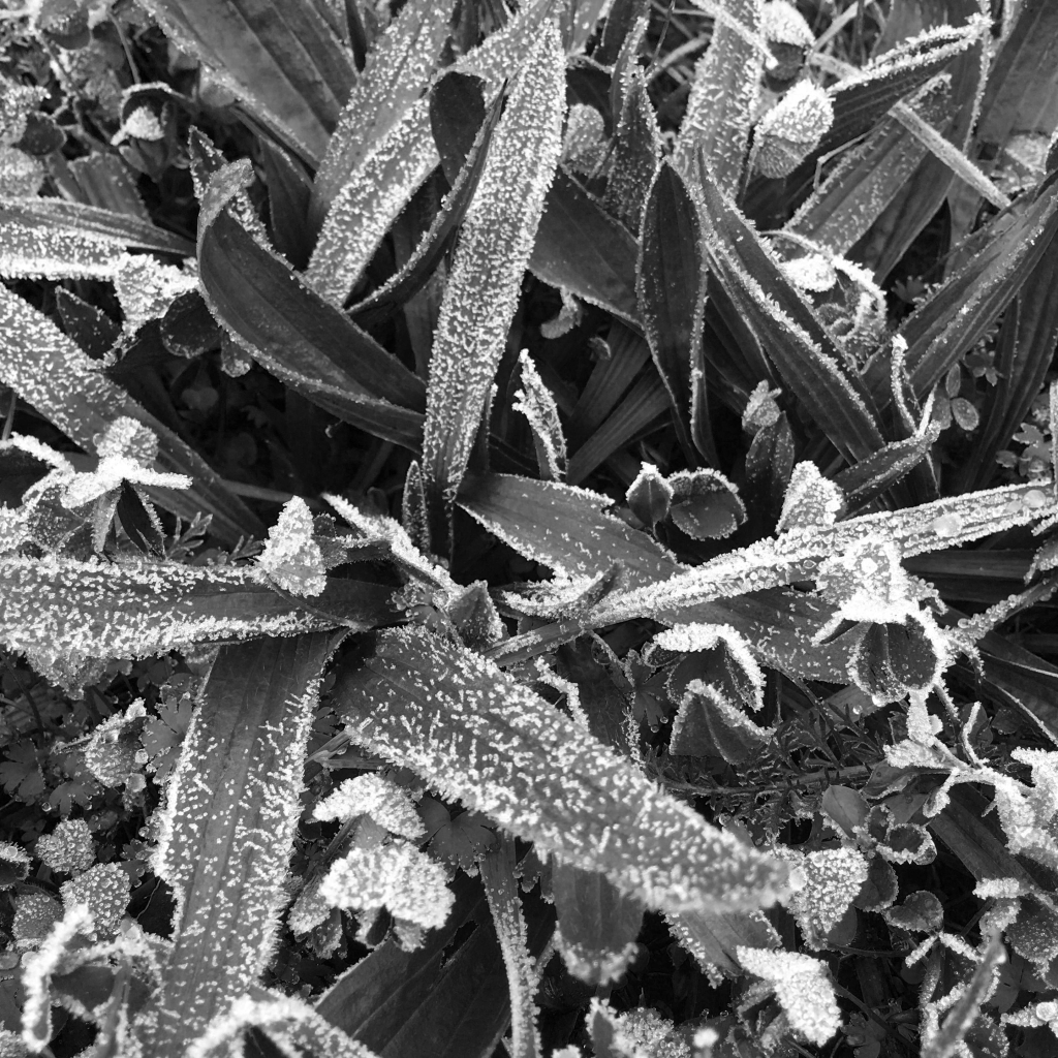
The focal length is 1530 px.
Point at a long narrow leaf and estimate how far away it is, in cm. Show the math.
Location: (491, 272)
Edges: (436, 542), (550, 27)
Size in the image = sqrt((550 - 436)^2 + (542 - 27)^2) = 527 px
Physical size ≈ 9.0 cm
Depth = focal length * physical size / size in the image = 1530 * 9.0 / 527 = 26.1 cm
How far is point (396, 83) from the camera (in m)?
0.289
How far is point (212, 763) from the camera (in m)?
0.240
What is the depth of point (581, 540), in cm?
25.8
